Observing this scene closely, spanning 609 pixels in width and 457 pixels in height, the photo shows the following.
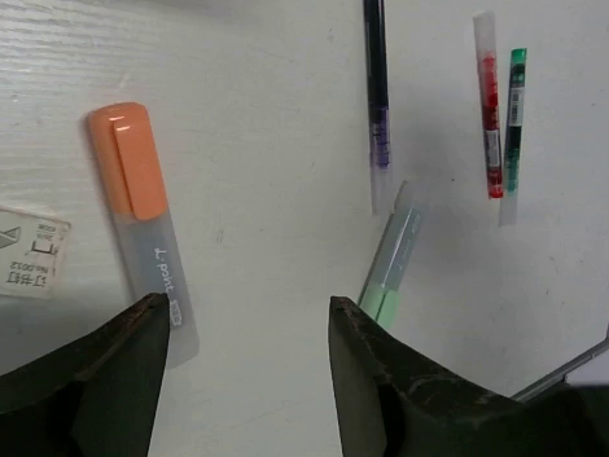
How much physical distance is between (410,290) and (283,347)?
12.1 centimetres

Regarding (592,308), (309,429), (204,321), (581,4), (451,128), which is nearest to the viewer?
(204,321)

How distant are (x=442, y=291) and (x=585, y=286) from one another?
12.75 inches

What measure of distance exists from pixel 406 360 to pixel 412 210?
251mm

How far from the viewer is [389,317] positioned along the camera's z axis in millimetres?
337

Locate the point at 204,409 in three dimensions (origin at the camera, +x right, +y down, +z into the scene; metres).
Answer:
(-0.053, 0.095, 0.259)

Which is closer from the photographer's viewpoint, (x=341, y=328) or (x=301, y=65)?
(x=341, y=328)

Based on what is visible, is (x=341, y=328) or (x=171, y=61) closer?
(x=341, y=328)

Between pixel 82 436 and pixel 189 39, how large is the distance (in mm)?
184

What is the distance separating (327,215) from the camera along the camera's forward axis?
11.74 inches

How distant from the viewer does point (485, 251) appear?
1.441 feet

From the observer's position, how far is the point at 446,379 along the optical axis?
86 mm

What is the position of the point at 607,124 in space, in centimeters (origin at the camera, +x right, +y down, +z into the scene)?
(32.8, -11.2, 57.9)

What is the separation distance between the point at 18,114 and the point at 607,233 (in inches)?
26.31

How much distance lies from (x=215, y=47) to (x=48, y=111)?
0.08m

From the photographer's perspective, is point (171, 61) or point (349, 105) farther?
point (349, 105)

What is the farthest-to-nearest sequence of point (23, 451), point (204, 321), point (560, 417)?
point (204, 321), point (23, 451), point (560, 417)

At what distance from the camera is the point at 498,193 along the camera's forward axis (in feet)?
1.39

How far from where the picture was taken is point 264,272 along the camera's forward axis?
0.27 meters

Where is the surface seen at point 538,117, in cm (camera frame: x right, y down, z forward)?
(20.4, -9.7, 46.3)

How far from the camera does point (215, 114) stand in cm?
23.5

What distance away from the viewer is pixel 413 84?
33.3 centimetres

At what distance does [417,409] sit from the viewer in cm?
6.6
